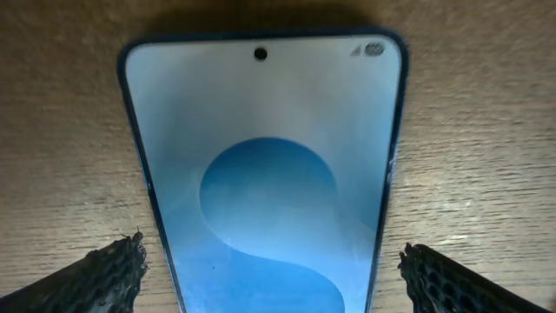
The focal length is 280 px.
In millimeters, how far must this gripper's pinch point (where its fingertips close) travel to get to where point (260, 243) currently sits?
7

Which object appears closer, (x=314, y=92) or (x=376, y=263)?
(x=314, y=92)

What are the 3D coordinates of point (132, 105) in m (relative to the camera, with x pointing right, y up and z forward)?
(-0.039, 0.014, 0.076)

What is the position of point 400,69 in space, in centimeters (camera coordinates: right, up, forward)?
(3.2, 2.3, 7.3)

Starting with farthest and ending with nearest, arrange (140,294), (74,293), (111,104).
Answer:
(140,294) > (111,104) > (74,293)

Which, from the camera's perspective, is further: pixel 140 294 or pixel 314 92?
pixel 140 294

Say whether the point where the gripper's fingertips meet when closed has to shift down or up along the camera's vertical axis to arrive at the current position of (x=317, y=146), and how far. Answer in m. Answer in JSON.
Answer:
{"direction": "up", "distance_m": 0.037}

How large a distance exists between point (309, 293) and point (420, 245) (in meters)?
0.044

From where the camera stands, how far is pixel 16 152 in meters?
0.091

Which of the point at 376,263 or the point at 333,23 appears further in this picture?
the point at 376,263

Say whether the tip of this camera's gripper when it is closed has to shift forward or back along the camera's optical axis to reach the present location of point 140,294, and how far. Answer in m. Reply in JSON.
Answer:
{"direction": "forward", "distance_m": 0.023}

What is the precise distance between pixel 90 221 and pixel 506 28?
14.7cm

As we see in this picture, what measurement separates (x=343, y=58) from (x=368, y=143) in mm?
25

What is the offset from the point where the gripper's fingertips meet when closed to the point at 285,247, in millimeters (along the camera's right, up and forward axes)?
(3, 3, 1)

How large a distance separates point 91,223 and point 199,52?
0.078m

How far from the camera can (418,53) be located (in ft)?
0.262

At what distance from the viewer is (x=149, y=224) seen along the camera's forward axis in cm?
10.4

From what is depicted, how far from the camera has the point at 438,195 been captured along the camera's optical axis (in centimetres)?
10.0

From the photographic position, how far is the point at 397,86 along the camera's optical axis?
7.4 cm

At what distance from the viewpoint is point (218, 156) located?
0.268 ft

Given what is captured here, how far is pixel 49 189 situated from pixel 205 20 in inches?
3.14

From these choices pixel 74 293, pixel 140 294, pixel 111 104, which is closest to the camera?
pixel 74 293

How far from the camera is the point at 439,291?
3.13 inches

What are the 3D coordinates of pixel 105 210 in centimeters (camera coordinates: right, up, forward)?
(-6.2, -1.9, 10.1)

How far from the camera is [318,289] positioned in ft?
0.345

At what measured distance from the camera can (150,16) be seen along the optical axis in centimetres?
7.5

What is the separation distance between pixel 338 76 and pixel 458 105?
43 millimetres
